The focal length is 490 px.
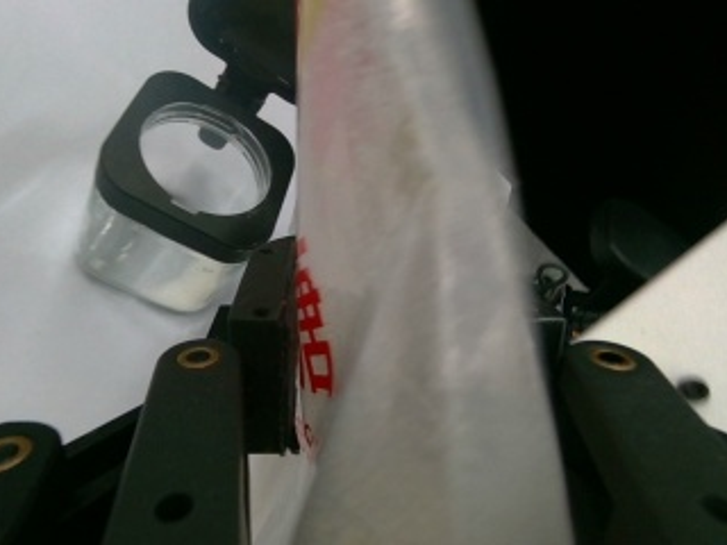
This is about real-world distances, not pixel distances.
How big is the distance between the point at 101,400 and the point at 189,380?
0.578ft

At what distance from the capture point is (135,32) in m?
0.31

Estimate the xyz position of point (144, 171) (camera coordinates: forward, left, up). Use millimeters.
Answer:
(180, 83, 38)

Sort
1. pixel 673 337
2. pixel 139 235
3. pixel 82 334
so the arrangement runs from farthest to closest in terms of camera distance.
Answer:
1. pixel 82 334
2. pixel 139 235
3. pixel 673 337

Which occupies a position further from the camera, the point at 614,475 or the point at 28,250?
the point at 28,250

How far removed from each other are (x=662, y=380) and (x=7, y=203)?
0.865 feet

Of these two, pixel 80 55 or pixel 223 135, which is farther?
pixel 80 55

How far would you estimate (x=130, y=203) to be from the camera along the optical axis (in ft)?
0.58

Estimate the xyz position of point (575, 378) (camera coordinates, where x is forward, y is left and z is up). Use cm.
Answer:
(7.4, -3.1, -1.5)

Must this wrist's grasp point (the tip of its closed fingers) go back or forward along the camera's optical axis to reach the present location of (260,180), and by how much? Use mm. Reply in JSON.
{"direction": "forward", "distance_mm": 109}

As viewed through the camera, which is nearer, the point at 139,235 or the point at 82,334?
the point at 139,235

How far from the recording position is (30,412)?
7.67 inches

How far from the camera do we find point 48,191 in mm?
235

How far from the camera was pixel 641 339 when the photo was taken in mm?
103

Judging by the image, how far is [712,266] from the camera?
101 millimetres

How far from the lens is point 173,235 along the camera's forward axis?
0.615 feet

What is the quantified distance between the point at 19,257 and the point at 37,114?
3.34 inches

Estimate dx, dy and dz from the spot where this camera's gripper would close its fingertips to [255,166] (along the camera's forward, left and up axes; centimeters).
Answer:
(11.2, 5.0, 5.1)

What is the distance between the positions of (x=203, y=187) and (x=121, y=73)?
0.09 m

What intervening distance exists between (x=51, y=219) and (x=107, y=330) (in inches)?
2.49

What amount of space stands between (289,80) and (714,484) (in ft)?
0.69

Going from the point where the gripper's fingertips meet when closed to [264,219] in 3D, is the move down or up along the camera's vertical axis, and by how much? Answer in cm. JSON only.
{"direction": "up", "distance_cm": 2.4}

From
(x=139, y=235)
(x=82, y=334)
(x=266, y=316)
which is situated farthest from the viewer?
(x=82, y=334)

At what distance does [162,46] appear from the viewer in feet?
1.03

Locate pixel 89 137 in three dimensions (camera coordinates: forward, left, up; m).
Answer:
(0.260, 0.151, 0.075)

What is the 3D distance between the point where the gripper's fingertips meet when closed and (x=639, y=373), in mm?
56

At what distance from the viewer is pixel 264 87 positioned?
226mm
